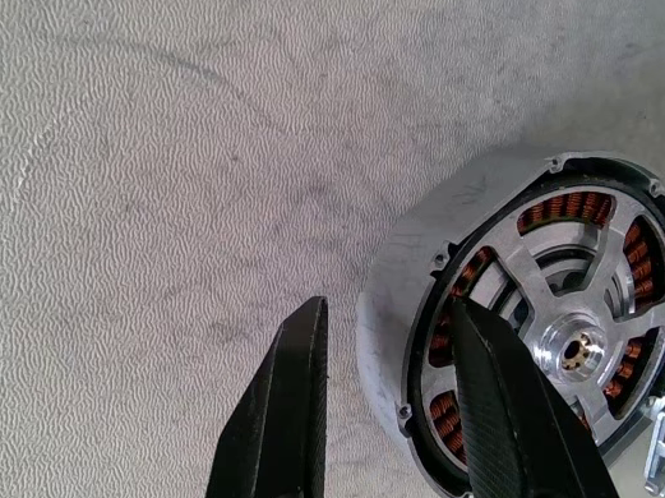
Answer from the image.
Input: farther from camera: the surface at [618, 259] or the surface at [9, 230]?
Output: surface at [618, 259]
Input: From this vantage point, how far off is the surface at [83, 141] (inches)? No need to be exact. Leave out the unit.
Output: 4
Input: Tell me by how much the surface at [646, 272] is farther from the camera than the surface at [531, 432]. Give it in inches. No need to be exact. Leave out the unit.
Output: 2
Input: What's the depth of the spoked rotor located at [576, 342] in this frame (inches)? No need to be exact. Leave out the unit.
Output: 5
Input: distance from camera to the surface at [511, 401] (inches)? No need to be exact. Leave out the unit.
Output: 3
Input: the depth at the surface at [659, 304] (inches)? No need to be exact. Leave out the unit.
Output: 5
